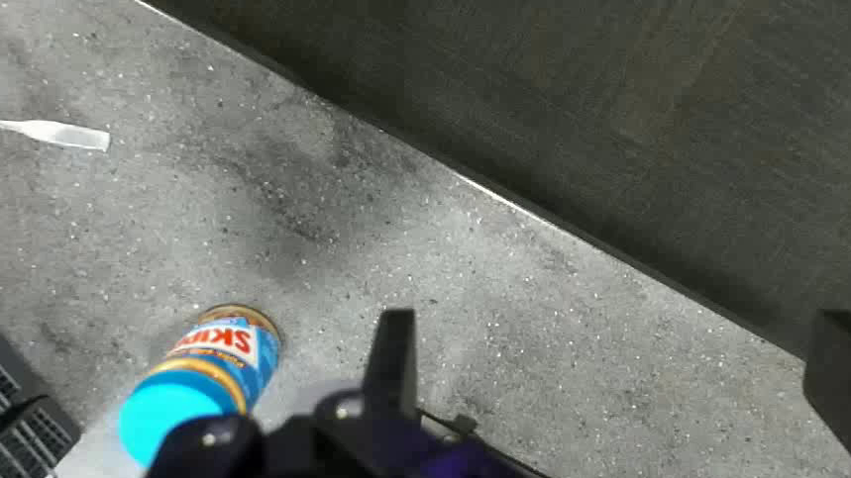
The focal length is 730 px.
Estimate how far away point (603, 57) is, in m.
1.461
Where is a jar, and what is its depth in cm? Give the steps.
Pixel: (231, 346)
Opposite edges: (134, 461), (268, 317)
Span in the image = √((268 − 134)² + (461 − 317)²) = 197 px
True span ≈ 14.7 cm
Distance from the camera = focal length × true span / span in the image = 730 × 14.7 / 197 = 54.5 cm
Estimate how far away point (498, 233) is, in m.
0.564
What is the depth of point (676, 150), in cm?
151.9
